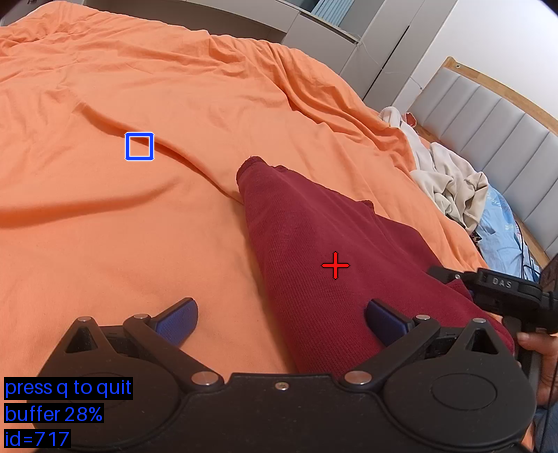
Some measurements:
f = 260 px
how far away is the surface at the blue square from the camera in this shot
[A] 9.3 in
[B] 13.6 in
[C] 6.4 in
[A]
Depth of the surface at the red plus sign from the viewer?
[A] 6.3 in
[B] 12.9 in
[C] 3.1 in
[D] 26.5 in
[A]
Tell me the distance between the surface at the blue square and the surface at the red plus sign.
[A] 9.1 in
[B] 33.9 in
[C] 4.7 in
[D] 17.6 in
[A]
